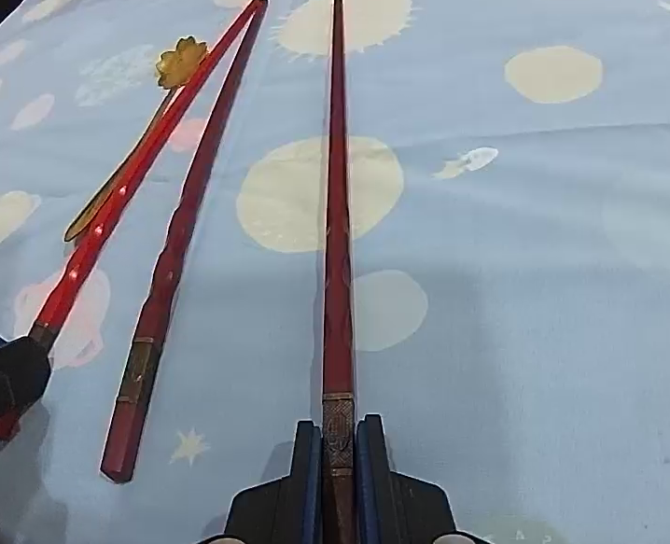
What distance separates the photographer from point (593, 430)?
0.113 meters

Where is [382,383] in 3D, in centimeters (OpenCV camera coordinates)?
(1.1, 2.6, 13.4)

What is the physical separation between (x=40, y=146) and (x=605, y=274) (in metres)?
0.249

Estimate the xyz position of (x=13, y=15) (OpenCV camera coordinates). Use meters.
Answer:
(-0.295, -0.239, 0.435)

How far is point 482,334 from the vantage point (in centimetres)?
13.5

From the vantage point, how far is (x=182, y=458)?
0.441 ft

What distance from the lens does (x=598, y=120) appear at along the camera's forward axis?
0.548 ft

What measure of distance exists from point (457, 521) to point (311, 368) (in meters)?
0.053

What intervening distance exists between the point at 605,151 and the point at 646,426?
0.285 feet

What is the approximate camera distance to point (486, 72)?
0.195m

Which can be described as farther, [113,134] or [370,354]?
[113,134]

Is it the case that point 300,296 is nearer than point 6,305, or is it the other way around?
point 300,296

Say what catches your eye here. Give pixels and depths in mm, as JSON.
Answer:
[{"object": "dark red chopstick", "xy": [335, 192], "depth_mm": 172}]

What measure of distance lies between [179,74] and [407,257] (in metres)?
0.153

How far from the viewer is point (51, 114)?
0.880 ft

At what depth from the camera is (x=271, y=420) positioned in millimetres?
136

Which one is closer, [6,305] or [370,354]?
[370,354]

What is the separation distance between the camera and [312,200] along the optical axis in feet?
0.582
